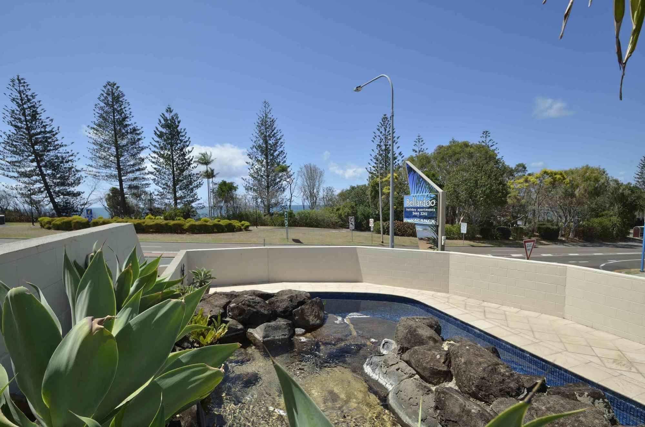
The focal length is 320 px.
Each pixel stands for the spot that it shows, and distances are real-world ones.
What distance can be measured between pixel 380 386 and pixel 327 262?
14.3 feet

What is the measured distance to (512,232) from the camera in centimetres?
2664

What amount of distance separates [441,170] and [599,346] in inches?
1146

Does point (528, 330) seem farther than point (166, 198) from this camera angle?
No

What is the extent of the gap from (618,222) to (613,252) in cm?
1155

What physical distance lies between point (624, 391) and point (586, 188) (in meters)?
30.8

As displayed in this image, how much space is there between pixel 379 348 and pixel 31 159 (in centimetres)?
3921

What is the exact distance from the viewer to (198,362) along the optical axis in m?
1.46

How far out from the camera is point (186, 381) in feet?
4.17

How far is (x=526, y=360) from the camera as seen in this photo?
4711mm

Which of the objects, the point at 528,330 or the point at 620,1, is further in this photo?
the point at 528,330

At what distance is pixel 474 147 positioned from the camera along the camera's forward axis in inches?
1250

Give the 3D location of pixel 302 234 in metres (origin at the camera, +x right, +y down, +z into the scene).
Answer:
(-1.53, 1.58, 24.06)

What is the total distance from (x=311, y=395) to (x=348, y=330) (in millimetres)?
2144

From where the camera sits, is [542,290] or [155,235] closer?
[542,290]

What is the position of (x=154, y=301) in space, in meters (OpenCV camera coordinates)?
(-1.21, 0.64, 2.31)

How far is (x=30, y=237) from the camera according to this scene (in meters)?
19.4

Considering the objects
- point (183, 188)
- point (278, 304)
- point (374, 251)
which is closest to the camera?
point (278, 304)

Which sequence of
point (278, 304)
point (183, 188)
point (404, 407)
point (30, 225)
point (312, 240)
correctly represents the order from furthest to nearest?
1. point (183, 188)
2. point (30, 225)
3. point (312, 240)
4. point (278, 304)
5. point (404, 407)

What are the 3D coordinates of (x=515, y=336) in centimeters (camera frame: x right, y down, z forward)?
(314, 200, 521)

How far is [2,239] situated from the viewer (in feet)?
58.0

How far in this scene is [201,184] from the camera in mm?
37000

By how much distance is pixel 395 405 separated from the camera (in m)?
3.90
